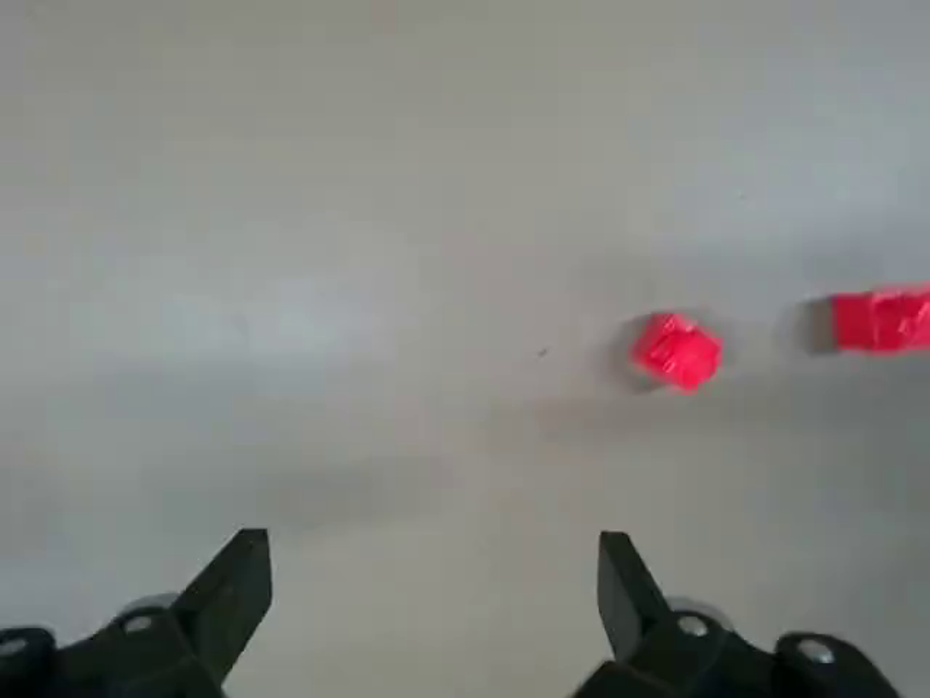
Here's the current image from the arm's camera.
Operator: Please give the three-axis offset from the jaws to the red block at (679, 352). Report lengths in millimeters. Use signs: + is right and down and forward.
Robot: 116, -35, 145
